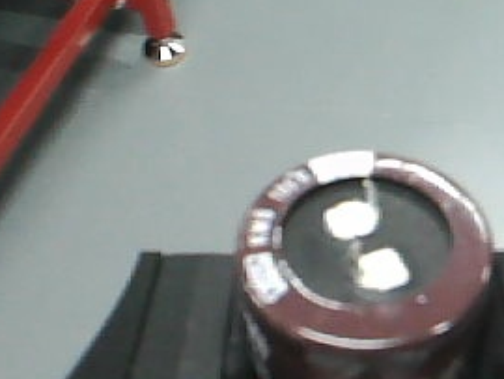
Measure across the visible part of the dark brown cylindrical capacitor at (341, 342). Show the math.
Physical size ≈ 2.9 cm
Opposite edges: (245, 342), (478, 342)
Size in pixels = 478 - 245 = 233 px
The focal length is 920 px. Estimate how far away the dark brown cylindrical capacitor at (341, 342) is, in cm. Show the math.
Depth = focal length · physical size / size in pixels = 920 · 2.9 / 233 = 11.5 cm
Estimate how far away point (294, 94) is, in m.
1.538
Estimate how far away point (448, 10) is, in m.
1.650
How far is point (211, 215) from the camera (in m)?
1.388
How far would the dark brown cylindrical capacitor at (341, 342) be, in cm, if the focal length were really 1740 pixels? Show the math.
Depth = focal length · physical size / size in pixels = 1740 · 2.9 / 233 = 21.7 cm
